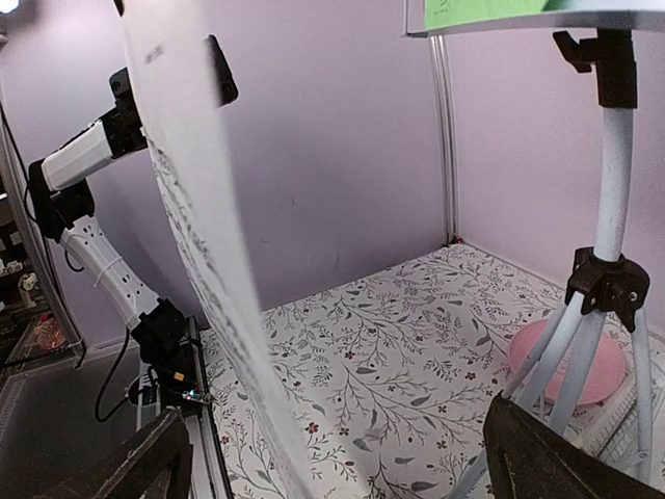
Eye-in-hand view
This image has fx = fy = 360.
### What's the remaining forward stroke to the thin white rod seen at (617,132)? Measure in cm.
about 9.4 cm

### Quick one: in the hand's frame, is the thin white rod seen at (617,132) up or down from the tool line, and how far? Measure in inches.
up by 3.3 in

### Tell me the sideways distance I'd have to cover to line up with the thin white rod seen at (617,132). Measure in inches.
right by 6.1 in

